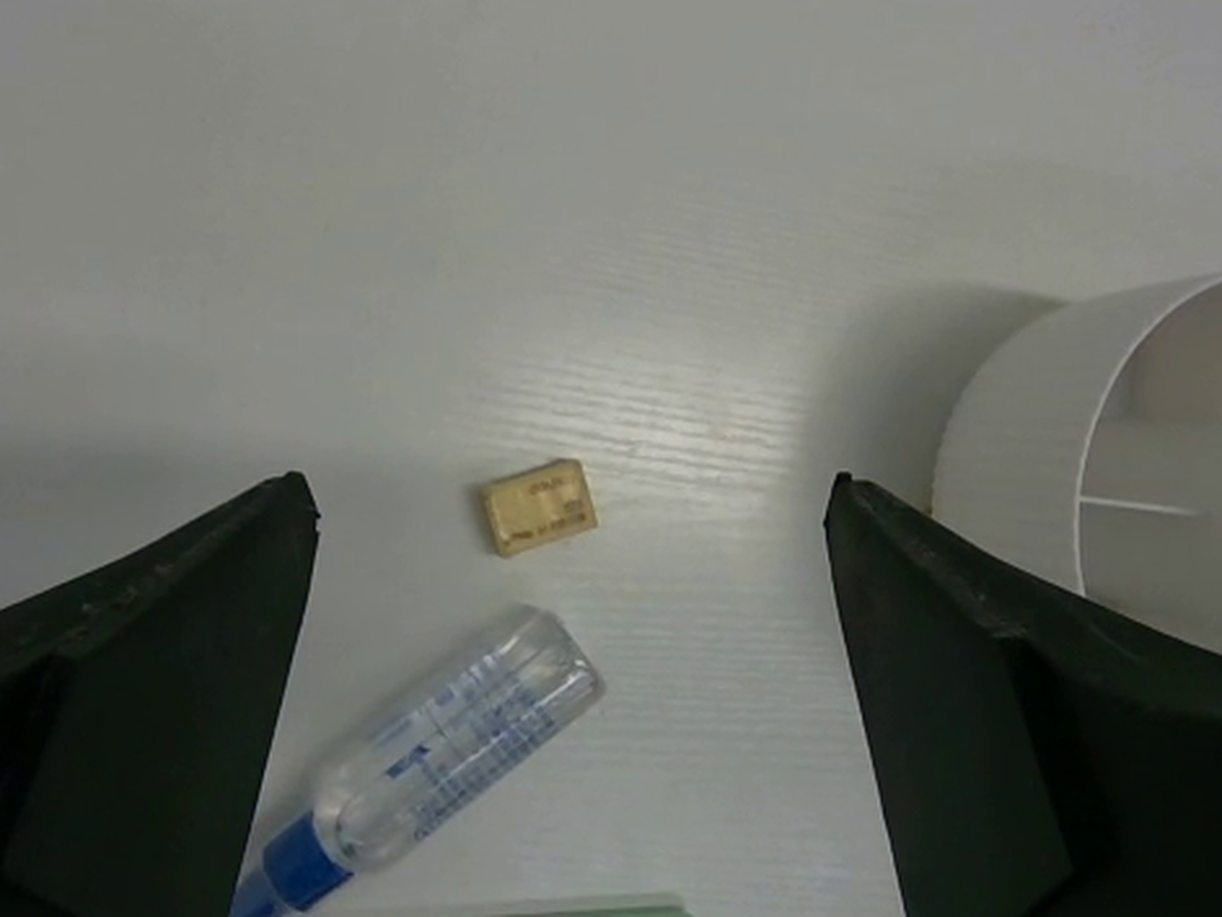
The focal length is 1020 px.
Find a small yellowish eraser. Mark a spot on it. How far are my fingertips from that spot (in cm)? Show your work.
Where the fingertips would meet: pixel (567, 503), depth: about 14.9 cm
Small yellowish eraser: pixel (537, 506), depth: about 31.5 cm
Forward = object depth - fingertip depth = 31.5 - 14.9 = 16.6 cm
Right of the fingertips: about -1.7 cm
Down from the fingertips: about 2.2 cm
Total distance = sqrt(forward^2 + right^2 + down^2) = sqrt(16.6^2 + (-1.7)^2 + 2.2^2) = 16.8 cm
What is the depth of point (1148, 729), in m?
0.063
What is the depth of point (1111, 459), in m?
0.305
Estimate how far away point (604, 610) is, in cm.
32.8
